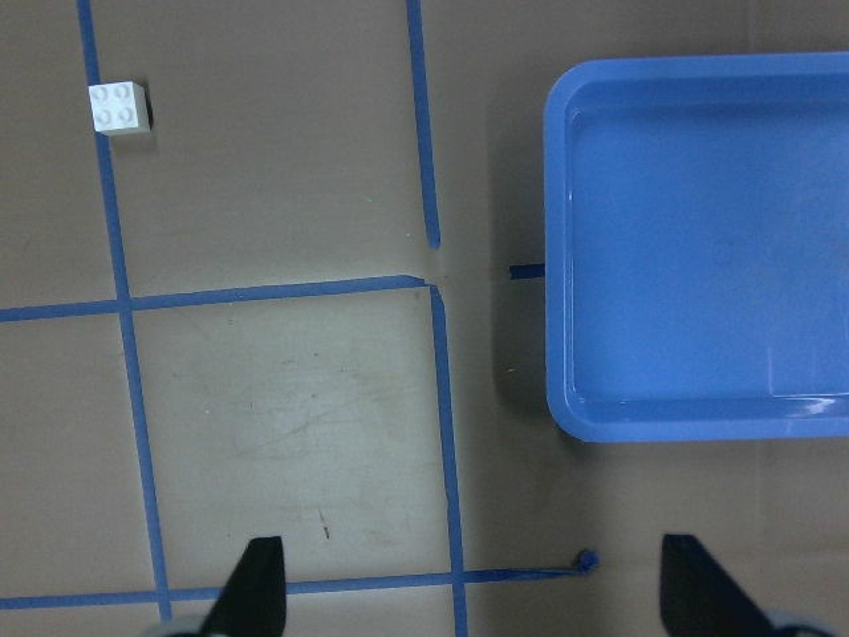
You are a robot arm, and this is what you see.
Does the block fit in 1.5 centimetres of space side to side?
No
Roughly how far is the blue tray at [697, 171] from the block at [120, 106] in the actual scene? (Unit: cm) Answer in a sentence.
The block at [120, 106] lies at a distance from the blue tray at [697, 171] of about 42.0 centimetres.
What distance is the block from the camera at? (Unit: cm) Answer in a sentence.
In this image, the depth of the block is roughly 43.7 centimetres.
